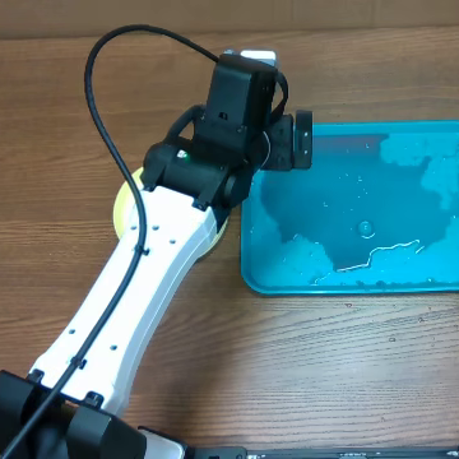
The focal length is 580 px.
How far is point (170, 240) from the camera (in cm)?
46.5
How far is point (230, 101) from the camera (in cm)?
53.0
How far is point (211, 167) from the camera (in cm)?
49.6
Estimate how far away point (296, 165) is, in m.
0.693
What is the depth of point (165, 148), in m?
0.504
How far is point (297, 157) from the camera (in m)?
0.690
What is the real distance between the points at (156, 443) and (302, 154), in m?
0.354
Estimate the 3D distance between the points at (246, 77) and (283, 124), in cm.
14.1
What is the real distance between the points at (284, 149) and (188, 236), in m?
0.229
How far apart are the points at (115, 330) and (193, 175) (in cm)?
14.3
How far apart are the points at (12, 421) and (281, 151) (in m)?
0.387
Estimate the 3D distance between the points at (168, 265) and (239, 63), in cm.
20.3
